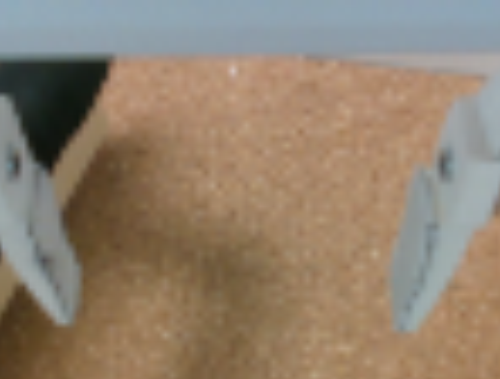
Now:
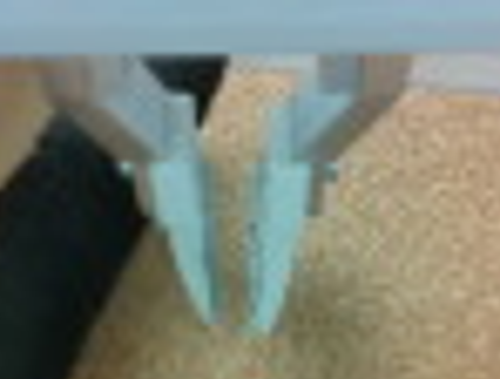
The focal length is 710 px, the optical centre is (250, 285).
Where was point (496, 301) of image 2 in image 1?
[376, 254]
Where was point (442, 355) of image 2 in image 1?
[327, 300]
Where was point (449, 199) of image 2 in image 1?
[347, 165]
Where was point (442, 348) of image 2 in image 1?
[328, 294]
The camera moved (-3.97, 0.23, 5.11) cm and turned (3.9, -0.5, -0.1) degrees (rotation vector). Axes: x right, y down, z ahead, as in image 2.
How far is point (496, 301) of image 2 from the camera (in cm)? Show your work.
In image 1: (376, 254)
Lens distortion: small
With the camera's turn undone = (376, 254) rotated by (-3.9, 0.5, 0.1) degrees = (382, 303)
Shift in x = 382 − 496 = -114 px
Pixels from centre = 382 − 250 = 132 px
Depth = (focal length × move right − pixels from centre × move ahead) ÷ shift = (710 × (-3.97) − 132 × 5.11) ÷ (-114) = (-2818.7 − 674.52) ÷ (-114) = -3493.22 ÷ (-114) = 30.6 cm
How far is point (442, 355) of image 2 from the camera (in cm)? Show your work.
In image 1: (327, 300)
Lens distortion: small
With the camera's turn undone = (327, 300) rotated by (-3.9, 0.5, 0.1) degrees = (334, 349)
Shift in x = 334 − 442 = -108 px
Pixels from centre = 334 − 250 = 84 px
Depth = (focal length × move right − pixels from centre × move ahead) ÷ shift = (710 × (-3.97) − 84 × 5.11) ÷ (-108) = (-2818.7 − 429.24) ÷ (-108) = -3247.94 ÷ (-108) = 30.1 cm
